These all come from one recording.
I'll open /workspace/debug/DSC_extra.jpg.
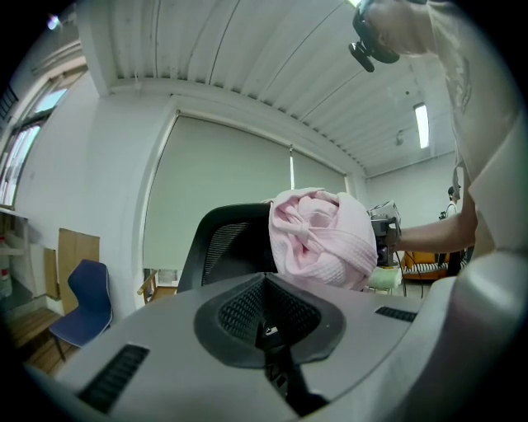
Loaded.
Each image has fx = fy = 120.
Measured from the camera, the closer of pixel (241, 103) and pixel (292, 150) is pixel (241, 103).
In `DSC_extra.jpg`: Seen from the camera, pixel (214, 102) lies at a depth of 1.2 m.
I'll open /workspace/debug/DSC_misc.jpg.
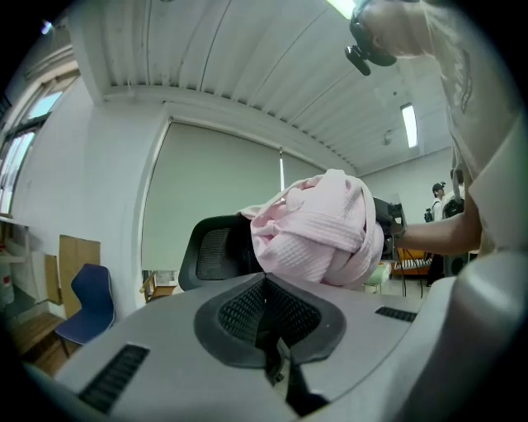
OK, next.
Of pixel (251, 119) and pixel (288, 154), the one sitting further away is pixel (288, 154).
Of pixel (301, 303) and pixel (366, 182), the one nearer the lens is pixel (301, 303).
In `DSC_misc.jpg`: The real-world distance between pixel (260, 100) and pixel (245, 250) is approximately 2.0 m.
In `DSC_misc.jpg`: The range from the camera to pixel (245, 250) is 0.3 m.
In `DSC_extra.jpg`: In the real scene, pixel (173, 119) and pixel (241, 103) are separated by 0.9 m, point to point.
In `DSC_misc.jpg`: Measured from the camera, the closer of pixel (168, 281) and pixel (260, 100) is pixel (168, 281).
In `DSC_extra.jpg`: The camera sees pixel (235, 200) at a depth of 1.4 m.
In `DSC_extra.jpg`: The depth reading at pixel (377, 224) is 0.2 m.
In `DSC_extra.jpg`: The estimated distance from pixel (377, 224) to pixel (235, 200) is 1.4 m.
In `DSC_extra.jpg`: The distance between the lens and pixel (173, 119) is 1.1 m.
